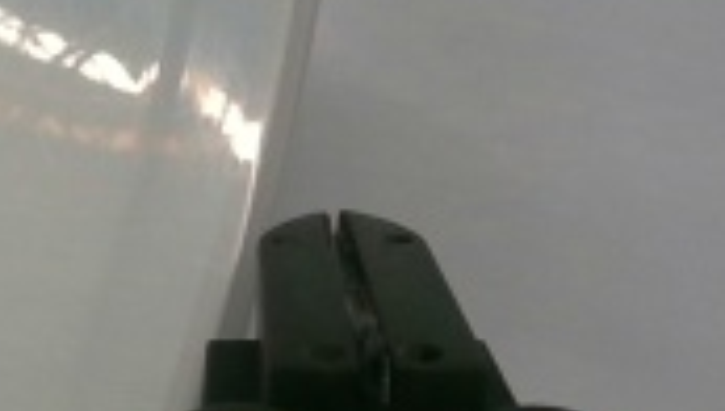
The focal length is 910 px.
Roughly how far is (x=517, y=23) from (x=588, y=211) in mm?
38

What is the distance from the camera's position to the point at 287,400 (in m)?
0.08

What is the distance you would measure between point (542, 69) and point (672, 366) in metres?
0.06

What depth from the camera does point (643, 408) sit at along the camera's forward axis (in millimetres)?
161

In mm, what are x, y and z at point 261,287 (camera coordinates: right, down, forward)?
(-11, 9, 98)

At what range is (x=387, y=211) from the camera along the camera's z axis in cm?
16.6

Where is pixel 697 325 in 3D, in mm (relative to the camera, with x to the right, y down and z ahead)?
(57, 21, 165)

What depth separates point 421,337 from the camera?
8.4 cm

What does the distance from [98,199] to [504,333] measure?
76mm

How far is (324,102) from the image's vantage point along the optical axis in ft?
0.56

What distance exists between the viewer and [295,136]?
0.549 ft

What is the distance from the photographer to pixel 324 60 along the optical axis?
0.17 m

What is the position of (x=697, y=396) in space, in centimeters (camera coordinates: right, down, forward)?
(5.7, 3.3, 16.2)

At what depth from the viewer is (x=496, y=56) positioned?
0.17 meters

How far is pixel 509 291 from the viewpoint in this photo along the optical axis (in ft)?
0.54

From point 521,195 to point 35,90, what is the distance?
0.09 meters

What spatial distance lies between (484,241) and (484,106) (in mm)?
25
